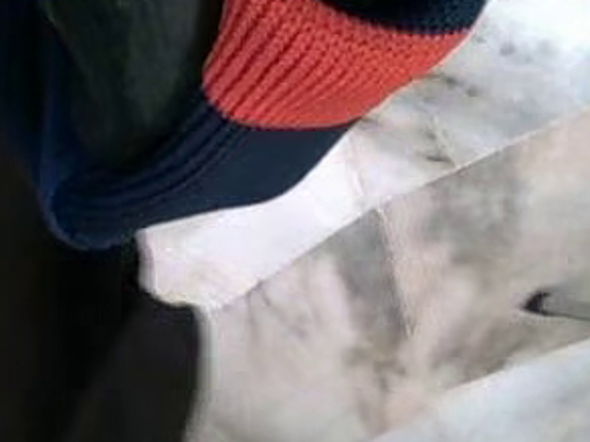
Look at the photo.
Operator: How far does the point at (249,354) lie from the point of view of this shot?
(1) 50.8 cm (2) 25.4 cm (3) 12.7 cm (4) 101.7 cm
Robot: (4) 101.7 cm
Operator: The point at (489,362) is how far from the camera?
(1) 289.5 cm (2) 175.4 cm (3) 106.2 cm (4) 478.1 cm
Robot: (3) 106.2 cm
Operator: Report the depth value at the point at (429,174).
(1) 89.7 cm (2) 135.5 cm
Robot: (1) 89.7 cm
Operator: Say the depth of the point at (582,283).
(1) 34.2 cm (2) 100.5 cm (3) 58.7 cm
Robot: (2) 100.5 cm
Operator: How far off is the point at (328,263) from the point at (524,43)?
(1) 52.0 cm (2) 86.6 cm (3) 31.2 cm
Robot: (3) 31.2 cm
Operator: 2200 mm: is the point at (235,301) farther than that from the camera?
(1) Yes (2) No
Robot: (2) No
